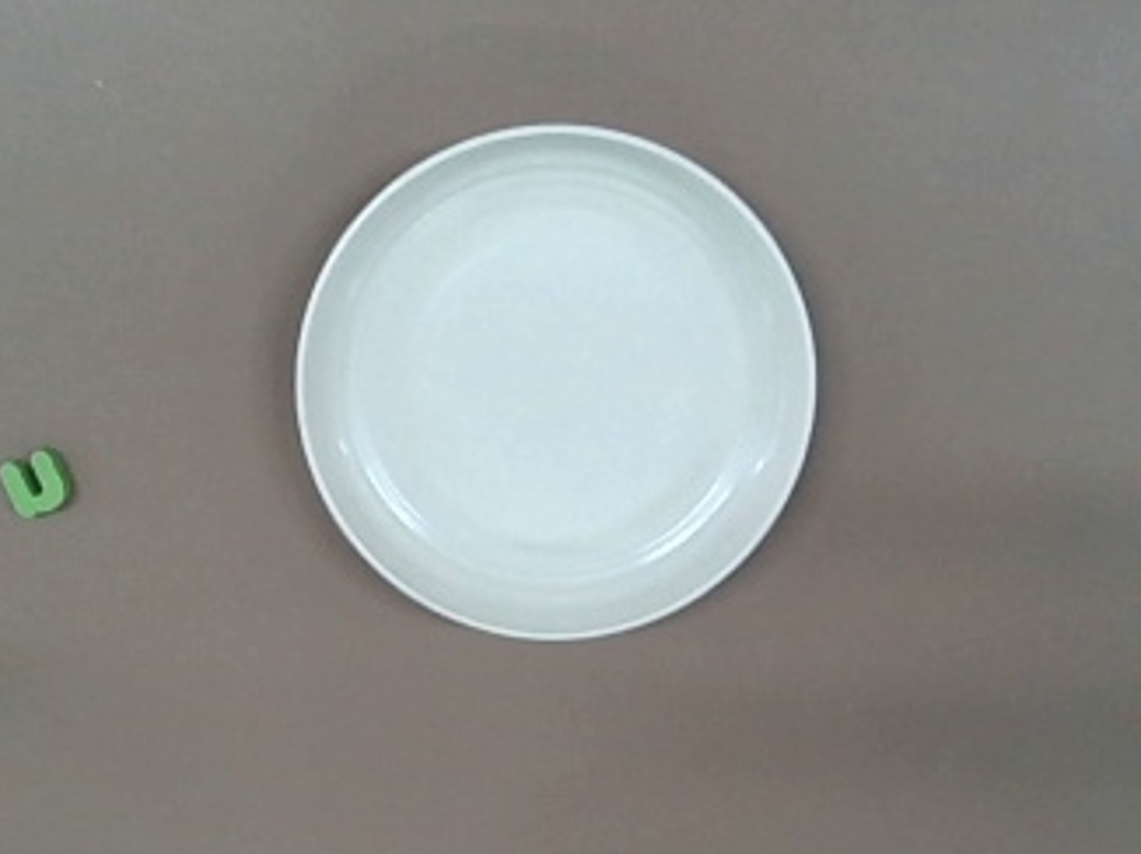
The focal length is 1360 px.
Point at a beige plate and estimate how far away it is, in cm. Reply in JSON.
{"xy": [558, 383], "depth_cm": 53.6}
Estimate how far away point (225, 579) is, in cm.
56.6
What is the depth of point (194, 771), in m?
0.59
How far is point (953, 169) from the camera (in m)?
0.51
